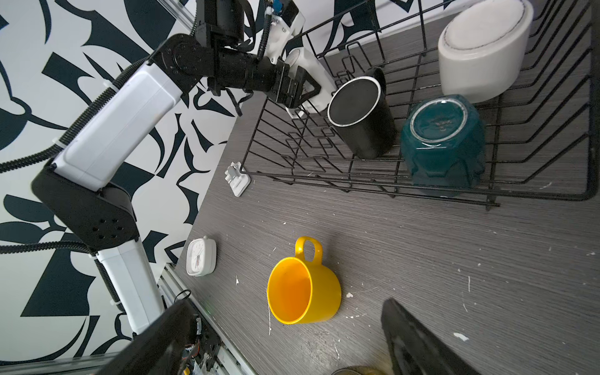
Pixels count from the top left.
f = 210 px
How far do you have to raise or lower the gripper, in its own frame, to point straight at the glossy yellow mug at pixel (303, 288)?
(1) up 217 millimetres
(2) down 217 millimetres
(2) down 217 millimetres
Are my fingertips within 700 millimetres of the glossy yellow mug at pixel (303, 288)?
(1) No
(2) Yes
(2) Yes
